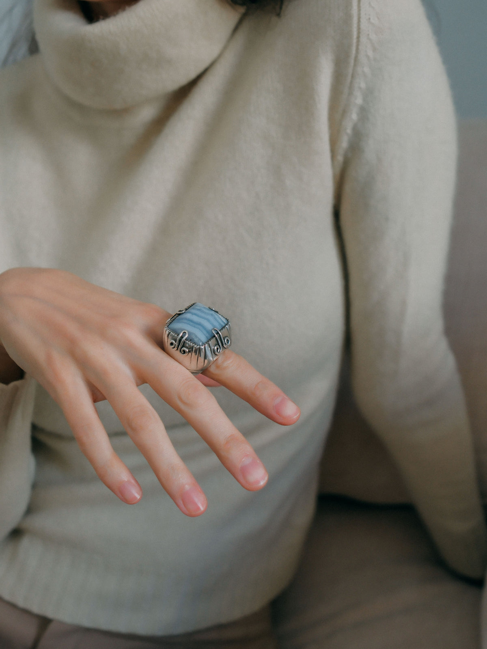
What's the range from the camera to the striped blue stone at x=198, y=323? Close to 265 mm.
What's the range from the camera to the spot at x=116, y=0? Close to 356 mm.
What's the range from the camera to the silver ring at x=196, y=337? Close to 257 mm.
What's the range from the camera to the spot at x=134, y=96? Close to 344 mm.
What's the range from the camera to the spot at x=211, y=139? Close to 353 mm.
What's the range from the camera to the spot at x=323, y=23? Close to 315 mm.
